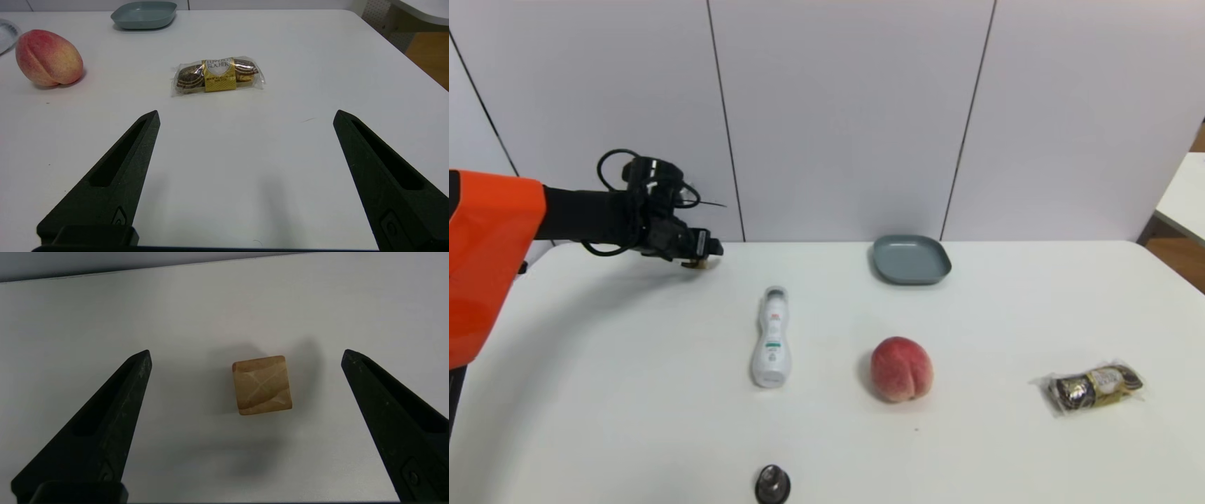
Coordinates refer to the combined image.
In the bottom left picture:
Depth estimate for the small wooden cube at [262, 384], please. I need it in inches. 5.0 inches
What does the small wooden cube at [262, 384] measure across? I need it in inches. 1.0 inches
